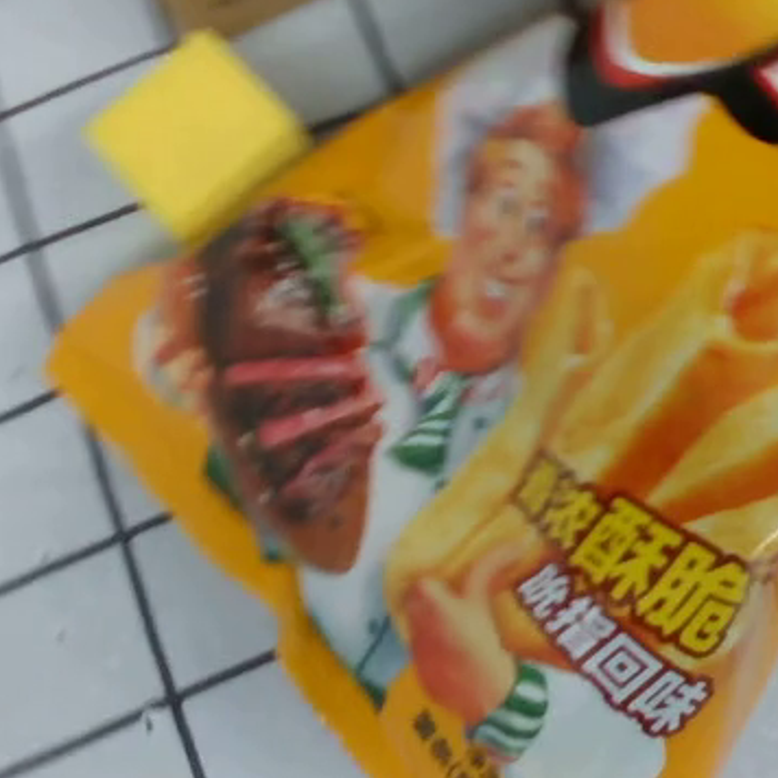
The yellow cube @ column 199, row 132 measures 3.8 cm across.
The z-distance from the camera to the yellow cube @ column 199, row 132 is 29.5 cm.
